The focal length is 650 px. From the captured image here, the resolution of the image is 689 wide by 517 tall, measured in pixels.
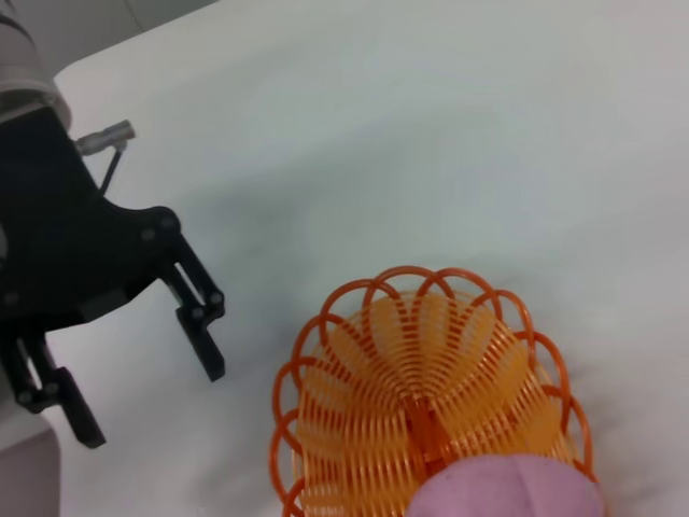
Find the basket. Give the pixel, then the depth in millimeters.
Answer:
[420, 389], 304 millimeters

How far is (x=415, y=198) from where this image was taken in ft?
1.32

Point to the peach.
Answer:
(506, 488)

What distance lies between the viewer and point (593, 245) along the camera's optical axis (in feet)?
1.13

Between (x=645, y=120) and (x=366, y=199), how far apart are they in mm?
172

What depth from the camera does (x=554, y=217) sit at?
0.36 meters

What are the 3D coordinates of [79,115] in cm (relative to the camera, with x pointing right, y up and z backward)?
(-24.2, 12.9, -58.6)

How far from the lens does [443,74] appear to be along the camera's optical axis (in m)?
0.47

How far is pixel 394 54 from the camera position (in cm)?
51.1

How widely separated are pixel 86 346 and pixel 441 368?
0.22m

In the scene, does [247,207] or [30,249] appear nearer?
[30,249]

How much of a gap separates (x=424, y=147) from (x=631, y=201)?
5.31 inches

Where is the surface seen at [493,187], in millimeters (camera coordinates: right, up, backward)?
(85, 43, -390)

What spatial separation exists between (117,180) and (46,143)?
217mm

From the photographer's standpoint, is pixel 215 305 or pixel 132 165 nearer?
pixel 215 305

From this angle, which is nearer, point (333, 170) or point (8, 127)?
point (8, 127)

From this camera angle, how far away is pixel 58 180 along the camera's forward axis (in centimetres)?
28.4

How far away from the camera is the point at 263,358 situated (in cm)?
35.6

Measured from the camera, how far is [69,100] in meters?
0.61
